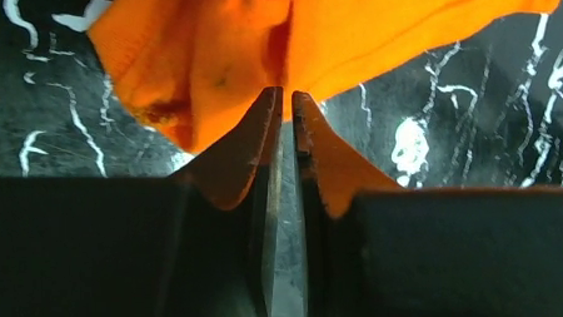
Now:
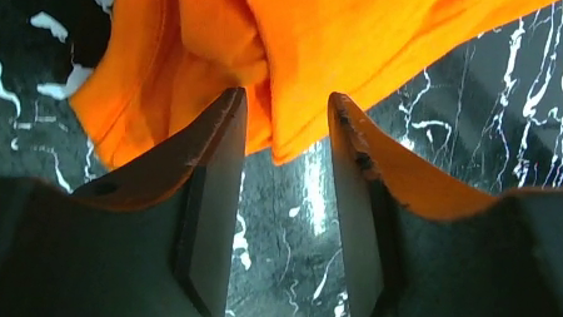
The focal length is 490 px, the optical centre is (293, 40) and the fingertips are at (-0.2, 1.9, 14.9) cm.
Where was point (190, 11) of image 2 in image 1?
out of view
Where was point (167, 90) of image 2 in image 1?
[190, 26]
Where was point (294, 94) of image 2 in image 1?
[312, 40]
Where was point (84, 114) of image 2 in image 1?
[103, 49]
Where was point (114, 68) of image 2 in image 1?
out of view
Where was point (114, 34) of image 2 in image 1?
out of view
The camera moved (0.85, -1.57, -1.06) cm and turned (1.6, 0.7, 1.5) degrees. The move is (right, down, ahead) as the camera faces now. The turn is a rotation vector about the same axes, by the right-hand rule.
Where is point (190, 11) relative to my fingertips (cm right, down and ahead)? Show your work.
In image 1: out of view, so can't triangulate
Depth by eye ≈ 14.2 cm
Right of the camera = (x − centre x) × depth ÷ focal length = (190 − 293) × 14.2 ÷ 490 = -3.0 cm
Down from the camera = (y − centre y) × depth ÷ focal length = (11 − 40) × 14.2 ÷ 490 = -0.8 cm
Offset = (right, down, depth) − fingertips = (-3.0, -0.8, 14.2) − (-0.2, 1.9, 14.9) = (-2.8, -2.7, -0.7) cm
If I closed now, would that point be between the fingertips? no
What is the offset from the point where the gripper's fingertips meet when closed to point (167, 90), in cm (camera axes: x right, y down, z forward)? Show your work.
In image 1: (190, 26)
Lens distortion: small
Corrected for the turn = (190, 26) rotated by (-1.6, -0.7, -1.5) degrees = (184, 42)
Shift in y = 42 − 90 = -48 px
Pixels from centre = 42 − 40 = 2 px
Depth = (focal length × move down − pixels from centre × move ahead) ÷ shift = (490 × (-1.57) − 2 × (-1.06)) ÷ (-48) = (-769.3 − (-2.12)) ÷ (-48) = -767.18 ÷ (-48) = 16.0 cm
Right of the camera = (x − centre x) × depth ÷ focal length = (167 − 293) × 16.0 ÷ 490 = -4.1 cm
Down from the camera = (y − centre y) × depth ÷ focal length = (90 − 40) × 16.0 ÷ 490 = 1.6 cm
Offset = (right, down, depth) − fingertips = (-4.1, 1.6, 16.0) − (-0.2, 1.9, 14.9) = (-3.9, -0.3, 1.1) cm
If I closed now, would that point be between the fingertips? maybe
